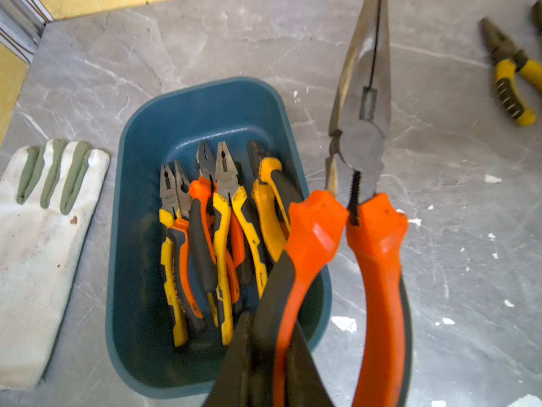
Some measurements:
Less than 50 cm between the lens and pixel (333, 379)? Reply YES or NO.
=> YES
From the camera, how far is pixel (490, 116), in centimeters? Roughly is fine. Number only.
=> 26
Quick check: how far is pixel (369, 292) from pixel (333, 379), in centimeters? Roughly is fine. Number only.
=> 15
